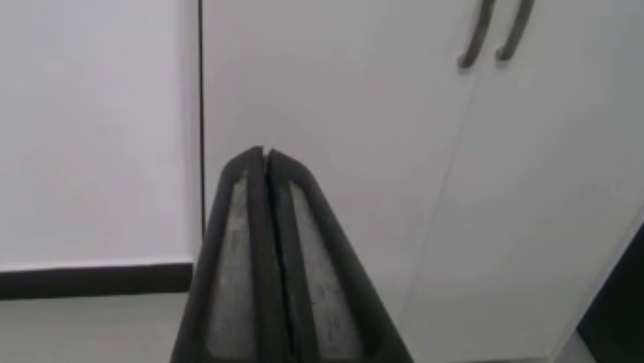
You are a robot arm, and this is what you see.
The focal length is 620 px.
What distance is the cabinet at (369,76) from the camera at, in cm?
Depth: 57.7 cm.

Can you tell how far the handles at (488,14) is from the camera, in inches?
Close to 21.8 in.

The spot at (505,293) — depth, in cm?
About 84.5 cm.

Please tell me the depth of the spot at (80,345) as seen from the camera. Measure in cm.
Depth: 101.3 cm.

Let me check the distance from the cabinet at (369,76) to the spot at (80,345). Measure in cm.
Approximately 73.4 cm.

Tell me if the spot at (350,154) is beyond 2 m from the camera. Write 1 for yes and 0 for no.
0

